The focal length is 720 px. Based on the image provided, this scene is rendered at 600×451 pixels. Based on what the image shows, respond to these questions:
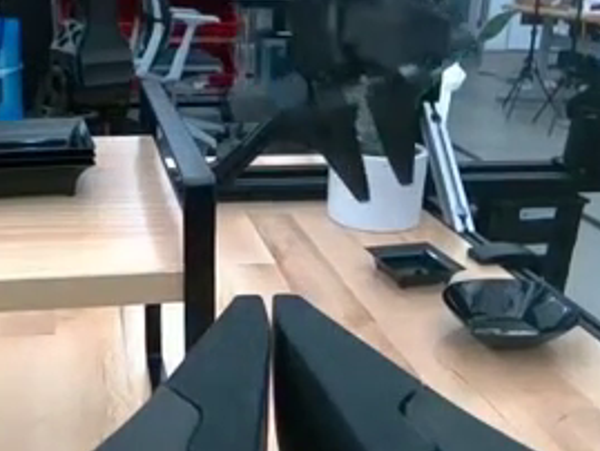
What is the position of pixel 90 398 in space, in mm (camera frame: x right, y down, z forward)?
(-129, 106, 431)

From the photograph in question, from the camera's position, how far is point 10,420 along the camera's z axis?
0.404 m

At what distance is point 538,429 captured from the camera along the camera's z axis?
1.439ft

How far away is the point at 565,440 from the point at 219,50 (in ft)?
10.690

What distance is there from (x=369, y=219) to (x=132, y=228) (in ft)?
1.482

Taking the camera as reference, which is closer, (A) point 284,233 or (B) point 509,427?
(B) point 509,427

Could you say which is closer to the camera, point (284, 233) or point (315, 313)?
point (315, 313)

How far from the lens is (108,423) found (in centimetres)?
41.1

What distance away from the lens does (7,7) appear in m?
3.415

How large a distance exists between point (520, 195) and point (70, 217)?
0.658 meters

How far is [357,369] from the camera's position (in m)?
0.081

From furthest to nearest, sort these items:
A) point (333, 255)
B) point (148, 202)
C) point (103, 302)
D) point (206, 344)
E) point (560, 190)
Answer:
point (560, 190) > point (333, 255) > point (148, 202) > point (103, 302) > point (206, 344)

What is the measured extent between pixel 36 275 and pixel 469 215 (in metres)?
0.587

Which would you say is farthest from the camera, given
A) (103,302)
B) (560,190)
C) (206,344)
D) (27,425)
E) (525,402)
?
(560,190)

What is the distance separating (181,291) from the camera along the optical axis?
24.5cm

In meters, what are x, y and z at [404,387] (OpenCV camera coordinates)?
(0.010, 0.017, 0.077)

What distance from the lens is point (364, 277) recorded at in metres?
0.615

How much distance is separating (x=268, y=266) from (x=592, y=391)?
26.0 cm

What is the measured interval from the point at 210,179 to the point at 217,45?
3.386 meters

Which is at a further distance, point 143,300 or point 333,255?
point 333,255

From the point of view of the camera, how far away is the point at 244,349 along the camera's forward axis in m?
0.084

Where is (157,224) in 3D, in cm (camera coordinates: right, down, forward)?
(-5.8, 0.0, 28.5)

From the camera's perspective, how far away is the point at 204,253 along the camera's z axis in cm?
23.6
